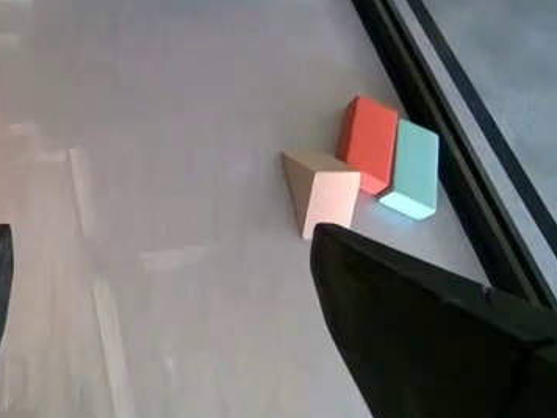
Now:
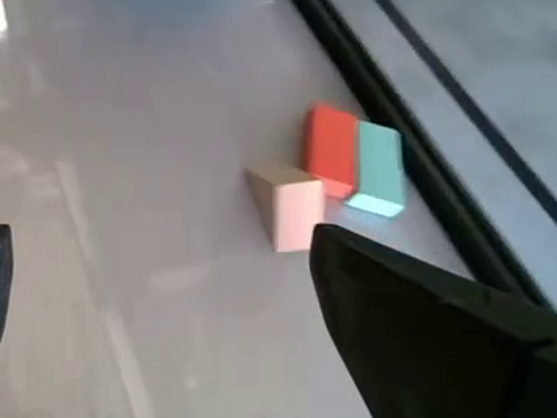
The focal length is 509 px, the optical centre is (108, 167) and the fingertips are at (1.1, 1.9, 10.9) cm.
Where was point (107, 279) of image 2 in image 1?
[108, 249]
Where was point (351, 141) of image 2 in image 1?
[391, 139]
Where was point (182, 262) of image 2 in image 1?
[196, 239]
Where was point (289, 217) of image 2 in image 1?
[322, 206]
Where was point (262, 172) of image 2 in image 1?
[298, 158]
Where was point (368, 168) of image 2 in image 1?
[404, 168]
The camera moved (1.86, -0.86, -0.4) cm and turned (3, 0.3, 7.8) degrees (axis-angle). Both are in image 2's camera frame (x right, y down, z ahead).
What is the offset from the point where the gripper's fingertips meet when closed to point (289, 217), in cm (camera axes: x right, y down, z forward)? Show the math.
Same point in image 1: (322, 206)
Lens distortion: small
With the camera's turn undone = (322, 206) rotated by (-3, -0.3, -7.8) degrees = (325, 203)
Shift in x = 325 − 289 = 36 px
Pixels from centre = 325 − 108 = 217 px
Depth = (focal length × move right − pixels from centre × move ahead) / shift = (509 × 1.86 − 217 × (-0.4)) / 36 = (946.74 − (-86.8)) / 36 = 1033.54 / 36 = 28.7 cm
Right of the camera = (x − centre x) × depth / focal length = (289 − 108) × 28.7 / 509 = 10.2 cm
Down from the camera = (y − centre y) × depth / focal length = (217 − 167) × 28.7 / 509 = 2.8 cm
From the fingertips = (right, down, depth) − fingertips = (10.2, 2.8, 28.7) − (1.1, 1.9, 10.9) = (9.1, 0.9, 17.8) cm
Between the fingers? no
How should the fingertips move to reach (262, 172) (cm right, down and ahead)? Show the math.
Same point in image 1: (298, 158)
Lens distortion: small
With the camera's turn undone = (298, 158) rotated by (-3, -0.3, -7.8) degrees = (294, 159)
Shift in x = 294 − 262 = 32 px
Pixels from centre = 294 − 108 = 186 px
Depth = (focal length × move right − pixels from centre × move ahead) / shift = (509 × 1.86 − 186 × (-0.4)) / 32 = (946.74 − (-74.4)) / 32 = 1021.14 / 32 = 31.9 cm
Right of the camera = (x − centre x) × depth / focal length = (262 − 108) × 31.9 / 509 = 9.7 cm
Down from the camera = (y − centre y) × depth / focal length = (172 − 167) × 31.9 / 509 = 0.3 cm
From the fingertips = (right, down, depth) − fingertips = (9.7, 0.3, 31.9) − (1.1, 1.9, 10.9) = (8.6, -1.6, 21.0) cm
Between the fingers? no
